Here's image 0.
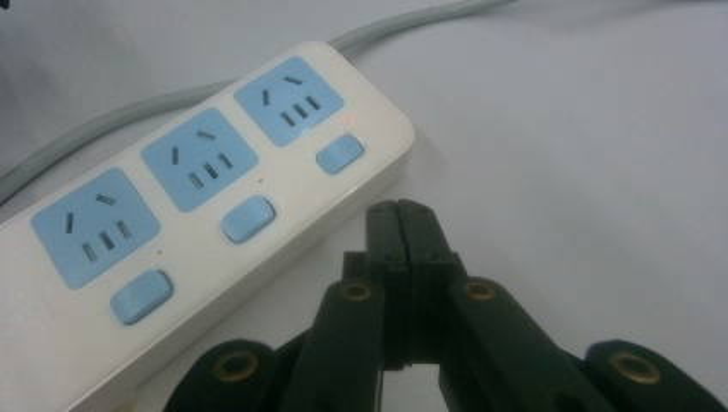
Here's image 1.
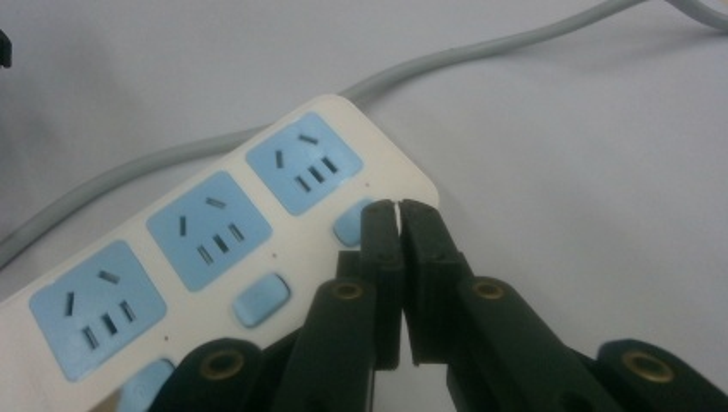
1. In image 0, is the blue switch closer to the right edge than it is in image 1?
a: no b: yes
a
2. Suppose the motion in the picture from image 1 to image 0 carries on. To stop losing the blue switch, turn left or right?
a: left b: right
a
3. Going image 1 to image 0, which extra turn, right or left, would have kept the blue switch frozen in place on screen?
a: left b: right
a
